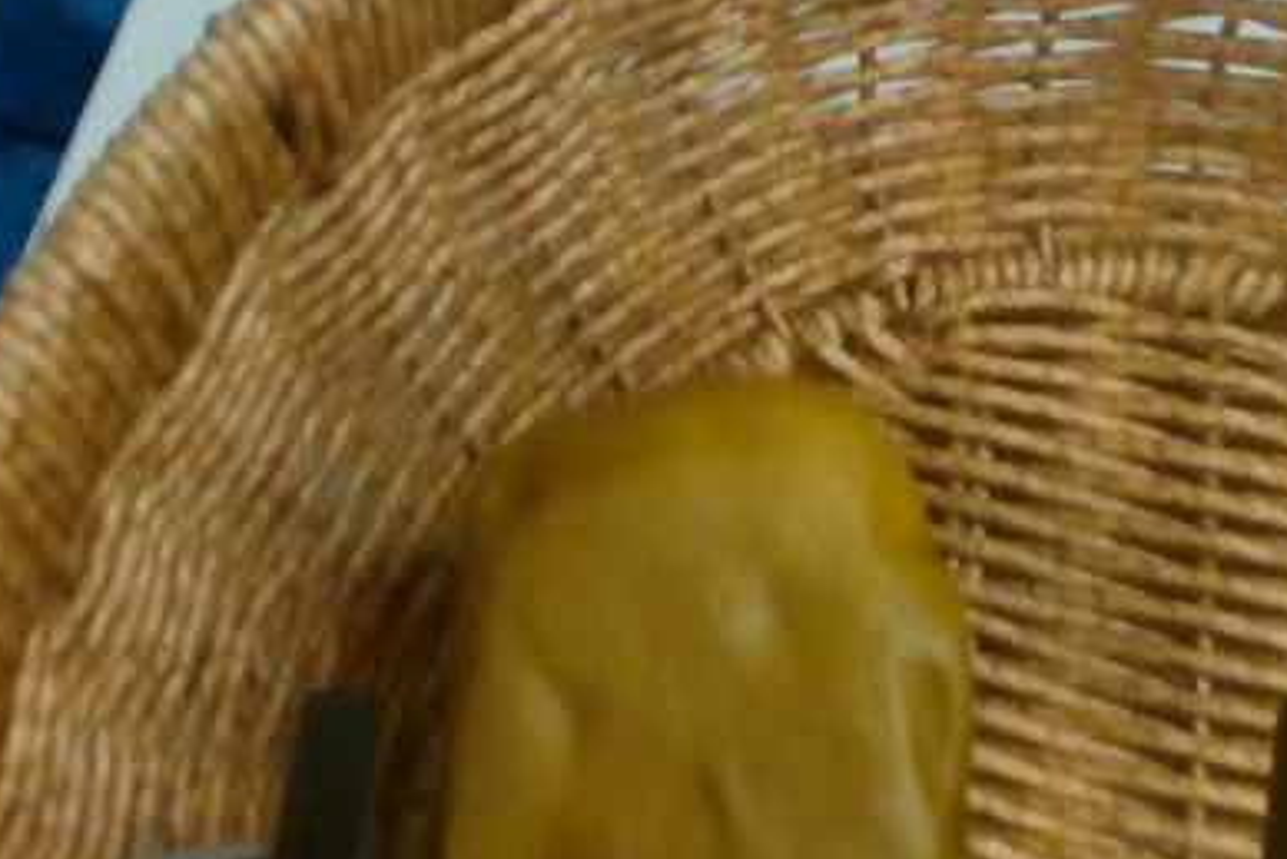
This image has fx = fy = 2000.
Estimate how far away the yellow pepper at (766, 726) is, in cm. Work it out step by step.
Actual span ≈ 5.3 cm
Opposite edges: (444, 734), (971, 721)
Span in pixels = √((971 - 444)² + (734 - 721)²) = 527 px
Depth = focal length · actual span / span in pixels = 2000 · 5.3 / 527 = 20.1 cm
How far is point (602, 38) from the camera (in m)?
0.236
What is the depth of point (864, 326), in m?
0.262
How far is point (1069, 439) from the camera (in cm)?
25.6
